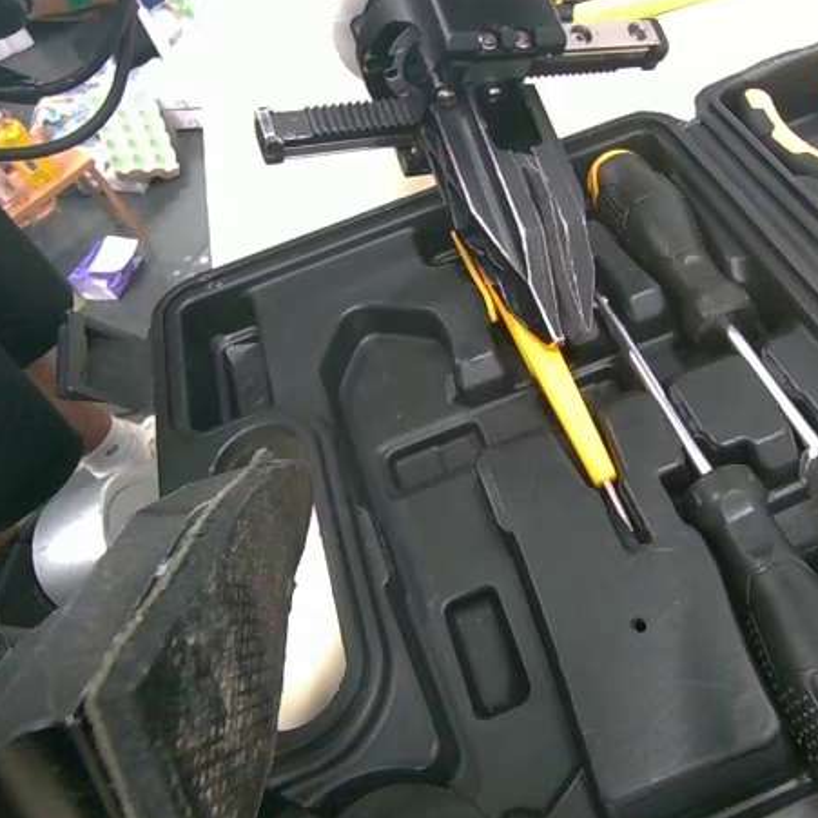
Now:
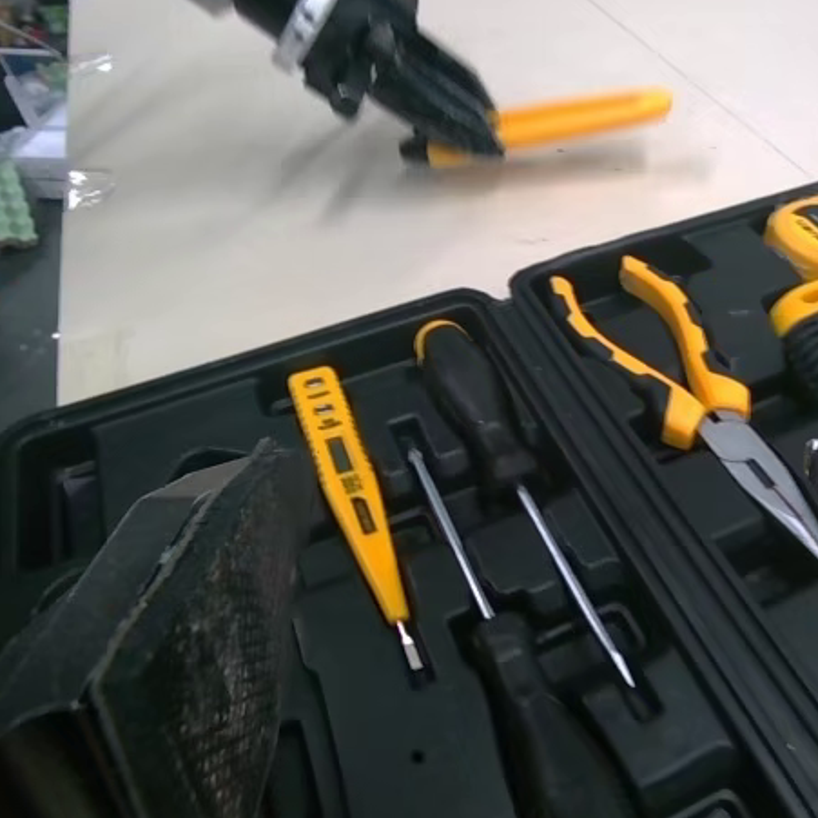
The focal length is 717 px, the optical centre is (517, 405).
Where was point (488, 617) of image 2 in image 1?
[705, 472]
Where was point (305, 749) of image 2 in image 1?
[505, 616]
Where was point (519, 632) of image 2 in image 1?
[747, 487]
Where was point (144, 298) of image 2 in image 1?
[287, 165]
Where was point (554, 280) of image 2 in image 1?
[749, 93]
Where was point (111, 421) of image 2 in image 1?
[268, 282]
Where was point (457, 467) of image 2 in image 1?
[651, 309]
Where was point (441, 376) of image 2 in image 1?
[622, 211]
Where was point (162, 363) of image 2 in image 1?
[312, 228]
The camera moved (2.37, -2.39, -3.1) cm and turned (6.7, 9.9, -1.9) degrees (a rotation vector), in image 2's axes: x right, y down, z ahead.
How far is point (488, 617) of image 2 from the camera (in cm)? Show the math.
In image 1: (705, 472)
Lens distortion: small
Corrected for the turn = (705, 472) rotated by (-6.7, -9.9, 1.9) degrees = (576, 559)
Parallax in x = 576 - 488 = 88 px
Pixels from centre = 576 - 517 = 59 px
Depth = (focal length * move right - pixels from centre * move ahead) / parallax = (717 * 2.37 - 59 * (-3.1)) / 88 = (1699.29 - (-182.9)) / 88 = 1882.19 / 88 = 21.4 cm
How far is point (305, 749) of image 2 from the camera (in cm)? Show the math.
In image 1: (505, 616)
Lens distortion: small
Corrected for the turn = (505, 616) rotated by (-6.7, -9.9, 1.9) degrees = (367, 713)
Parallax in x = 367 - 305 = 62 px
Pixels from centre = 367 - 517 = -150 px
Depth = (focal length * move right - pixels from centre * move ahead) / parallax = (717 * 2.37 - (-150) * (-3.1)) / 62 = (1699.29 - 465) / 62 = 1234.29 / 62 = 19.9 cm
